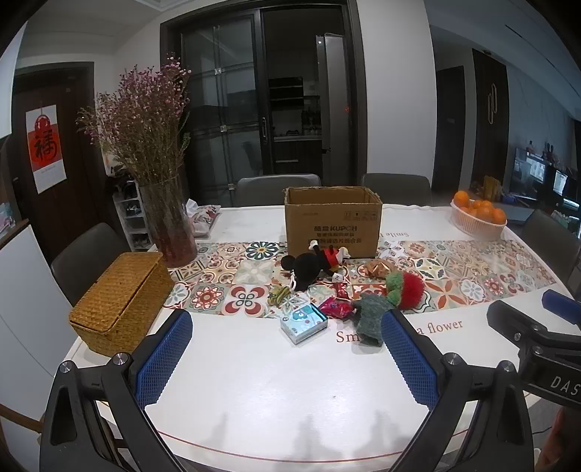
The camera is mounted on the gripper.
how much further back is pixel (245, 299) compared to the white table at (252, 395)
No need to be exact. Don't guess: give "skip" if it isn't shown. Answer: 0.19 m
